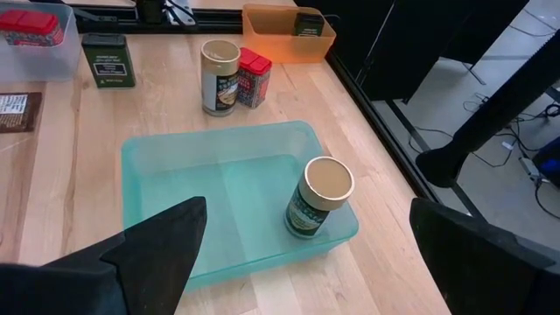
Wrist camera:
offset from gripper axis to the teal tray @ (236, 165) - 8.0 centimeters to the left / 10.6 centimeters down
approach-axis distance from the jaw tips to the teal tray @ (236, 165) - 30.5 centimeters
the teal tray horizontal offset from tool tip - 8.0 centimeters to the left
